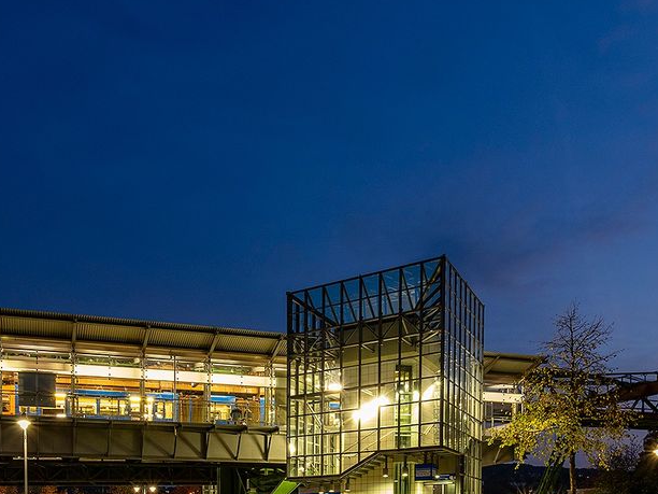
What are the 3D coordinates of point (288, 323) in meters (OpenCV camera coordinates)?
(-2.22, 4.17, 44.23)

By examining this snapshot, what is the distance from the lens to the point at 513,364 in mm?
55538

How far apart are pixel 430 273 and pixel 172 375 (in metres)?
15.2

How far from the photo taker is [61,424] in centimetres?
3819

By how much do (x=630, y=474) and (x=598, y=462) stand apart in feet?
125

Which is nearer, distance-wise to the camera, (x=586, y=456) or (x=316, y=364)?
(x=586, y=456)

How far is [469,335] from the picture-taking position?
43698 millimetres

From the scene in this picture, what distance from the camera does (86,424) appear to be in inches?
1518

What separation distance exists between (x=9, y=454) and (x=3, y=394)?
3049mm

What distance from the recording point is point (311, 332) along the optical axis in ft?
143

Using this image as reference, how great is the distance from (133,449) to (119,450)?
680 mm

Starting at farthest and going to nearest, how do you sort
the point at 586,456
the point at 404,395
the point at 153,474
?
the point at 153,474 → the point at 404,395 → the point at 586,456

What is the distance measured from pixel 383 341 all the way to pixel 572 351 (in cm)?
993

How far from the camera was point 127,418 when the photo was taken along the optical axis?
39.5 m

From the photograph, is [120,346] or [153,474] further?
[153,474]

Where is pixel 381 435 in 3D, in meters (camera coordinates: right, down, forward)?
(2.42, 8.94, 38.90)

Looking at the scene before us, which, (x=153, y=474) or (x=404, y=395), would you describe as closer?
(x=404, y=395)

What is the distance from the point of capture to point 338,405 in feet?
135

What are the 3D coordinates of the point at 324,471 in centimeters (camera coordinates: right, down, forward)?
(-28, 1120, 4055)

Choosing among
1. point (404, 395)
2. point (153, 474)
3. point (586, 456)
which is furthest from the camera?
point (153, 474)

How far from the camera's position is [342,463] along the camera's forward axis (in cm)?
3992

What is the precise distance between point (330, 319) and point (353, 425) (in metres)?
5.74

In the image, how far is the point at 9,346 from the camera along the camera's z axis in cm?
4031
